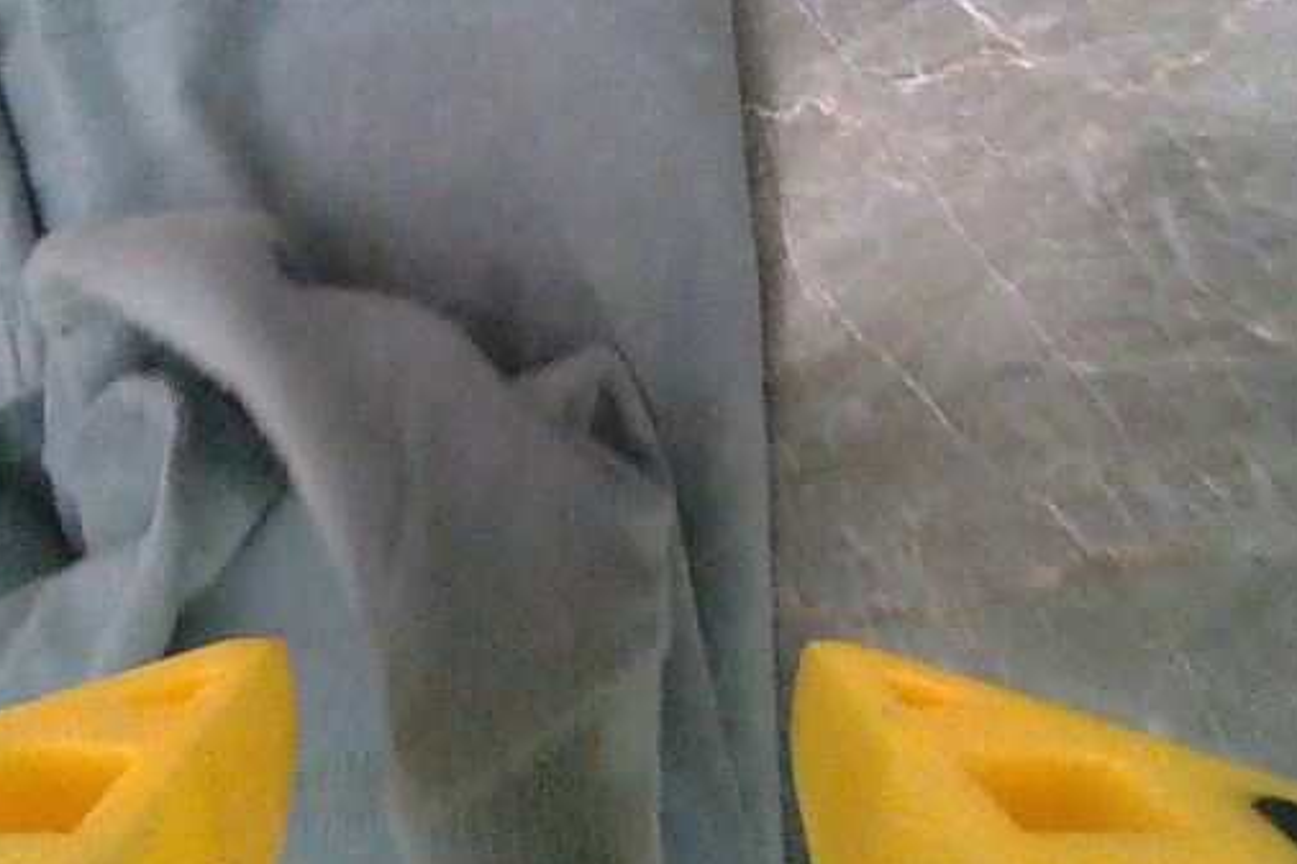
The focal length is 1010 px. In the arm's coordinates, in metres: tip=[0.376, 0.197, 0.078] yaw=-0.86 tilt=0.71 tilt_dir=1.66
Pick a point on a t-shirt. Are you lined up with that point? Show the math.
T-shirt: pixel (483, 39)
Going straight down, the gripper lands at: (678, 606)
Gap right in the image ~ -0.051 m
Gap up in the image ~ 0.074 m
Image right, in the arm's axes = (cos(yaw), sin(yaw)) = (cos(-0.86), sin(-0.86)) = (0.652, -0.758)
Image up, in the arm's axes = (-sin(yaw), cos(yaw)) = (0.758, 0.652)
Move = gap right * image right + gap up * image up = -0.051 * (0.652, -0.758) + 0.074 * (0.758, 0.652) = (0.023, 0.087) m
Goal = tip + move = (0.376, 0.197) + (0.023, 0.087) = (0.399, 0.284) m
Distance to move = sqrt(0.023**2 + 0.087**2) = 0.090 m
Lined up (within 0.02 m)? 0.090 >= 0.02, so no
